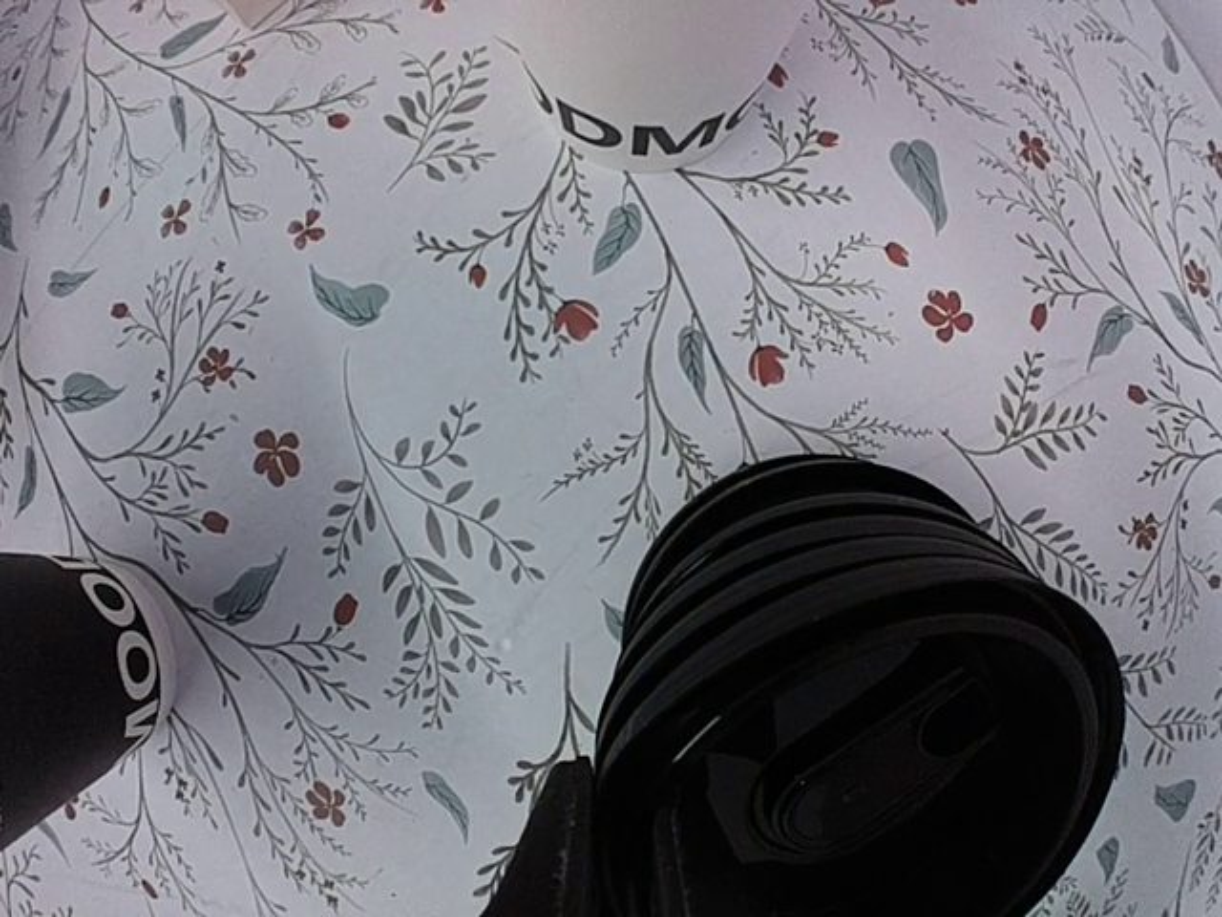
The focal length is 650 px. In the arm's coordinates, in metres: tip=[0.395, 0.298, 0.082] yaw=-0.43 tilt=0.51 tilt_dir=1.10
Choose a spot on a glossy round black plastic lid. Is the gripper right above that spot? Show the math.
Glossy round black plastic lid: at (860, 721)
Going straight down, the gripper lands at: (622, 787)
Offset right in the image ~ 0.046 m
Offset up in the image ~ 0.000 m
Image right, in the arm's axes = (cos(yaw), sin(yaw)) = (cos(-0.43), sin(-0.43)) = (0.909, -0.417)
Image up, in the arm's axes = (-sin(yaw), cos(yaw)) = (0.417, 0.909)
Move = offset right * image right + offset up * image up = 0.046 * (0.909, -0.417) + 0.000 * (0.417, 0.909) = (0.042, -0.019) m
New position = tip + move = (0.395, 0.298) + (0.042, -0.019) = (0.437, 0.279) m
Distance to move = sqrt(0.042**2 + (-0.019)**2) = 0.046 m
Lined up (within 0.02 m)? 0.046 >= 0.02, so no
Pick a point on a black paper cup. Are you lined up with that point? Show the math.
Black paper cup: at (86, 650)
Going straight down, the gripper lands at: (622, 787)
Offset right in the image ~ -0.134 m
Offset up in the image ~ 0.008 m
Image right, in the arm's axes = (cos(yaw), sin(yaw)) = (cos(-0.43), sin(-0.43)) = (0.909, -0.417)
Image up, in the arm's axes = (-sin(yaw), cos(yaw)) = (0.417, 0.909)
Move = offset right * image right + offset up * image up = -0.134 * (0.909, -0.417) + 0.008 * (0.417, 0.909) = (-0.118, 0.063) m
New position = tip + move = (0.395, 0.298) + (-0.118, 0.063) = (0.277, 0.361) m
Distance to move = sqrt((-0.118)**2 + 0.063**2) = 0.134 m
Lined up (within 0.02 m)? 0.134 >= 0.02, so no
